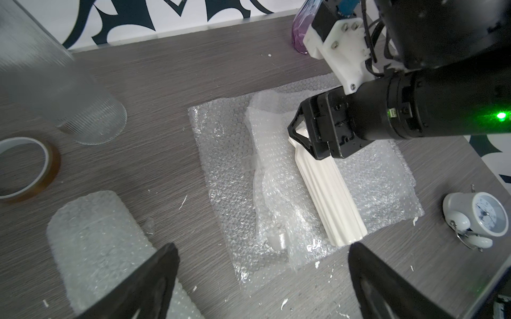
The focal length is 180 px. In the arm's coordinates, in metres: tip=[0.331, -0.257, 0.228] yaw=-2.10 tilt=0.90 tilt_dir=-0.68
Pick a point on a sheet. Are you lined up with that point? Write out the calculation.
Sheet: at (226, 166)
Spot straight below the gripper: (236, 242)
Gap right in the image ≈ -0.023 m
Gap up in the image ≈ 0.117 m
Image right, in the arm's axes = (cos(yaw), sin(yaw)) = (cos(-2.10), sin(-2.10)) = (-0.505, -0.863)
Image up, in the arm's axes = (-sin(yaw), cos(yaw)) = (0.863, -0.505)
Move = gap right * image right + gap up * image up = -0.023 * (-0.505, -0.863) + 0.117 * (0.863, -0.505) = (0.113, -0.039) m
New position = tip + move = (0.331, -0.257) + (0.113, -0.039) = (0.444, -0.296) m
Distance to move = sqrt(0.113^2 + (-0.039)^2) = 0.120 m
Lined up (within 0.02 m)? 0.120 >= 0.02, so no
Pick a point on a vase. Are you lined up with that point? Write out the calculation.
Vase: at (329, 193)
Spot straight below the gripper: (236, 242)
Gap right in the image ≈ 0.139 m
Gap up in the image ≈ 0.067 m
Image right, in the arm's axes = (cos(yaw), sin(yaw)) = (cos(-2.10), sin(-2.10)) = (-0.505, -0.863)
Image up, in the arm's axes = (-sin(yaw), cos(yaw)) = (0.863, -0.505)
Move = gap right * image right + gap up * image up = 0.139 * (-0.505, -0.863) + 0.067 * (0.863, -0.505) = (-0.012, -0.154) m
New position = tip + move = (0.331, -0.257) + (-0.012, -0.154) = (0.319, -0.411) m
Distance to move = sqrt((-0.012)^2 + (-0.154)^2) = 0.154 m
Lined up (within 0.02 m)? 0.154 >= 0.02, so no
